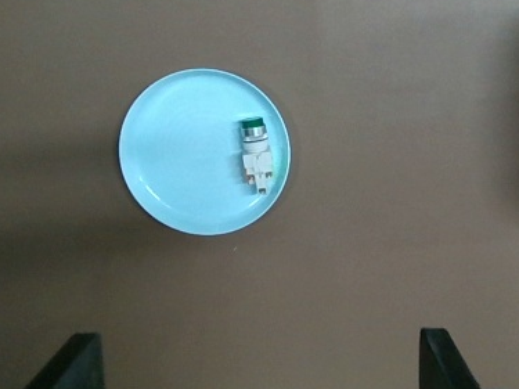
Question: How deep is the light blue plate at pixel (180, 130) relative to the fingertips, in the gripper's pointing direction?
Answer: About 43.0 centimetres

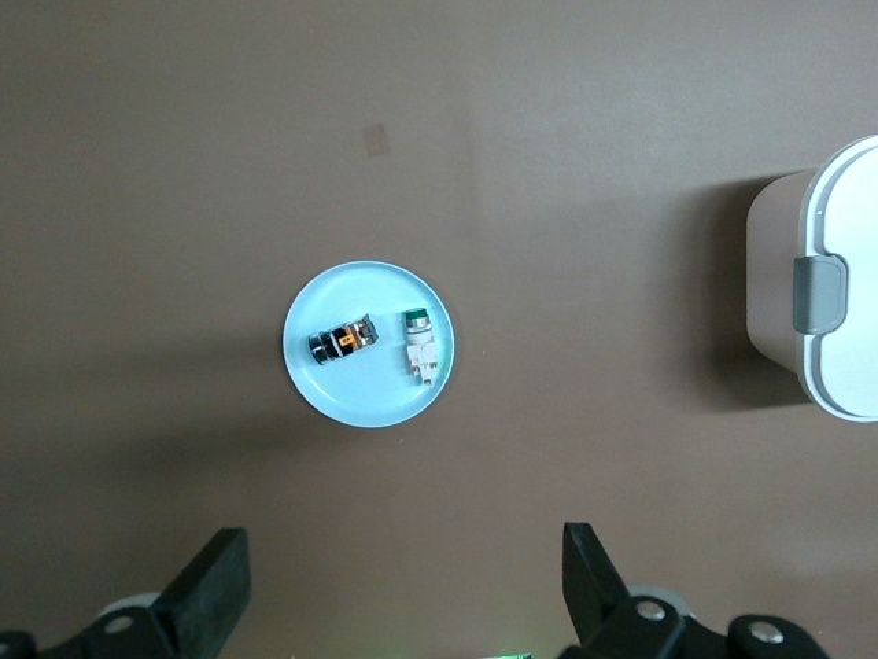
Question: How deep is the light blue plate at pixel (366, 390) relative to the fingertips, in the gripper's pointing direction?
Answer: About 43.3 centimetres

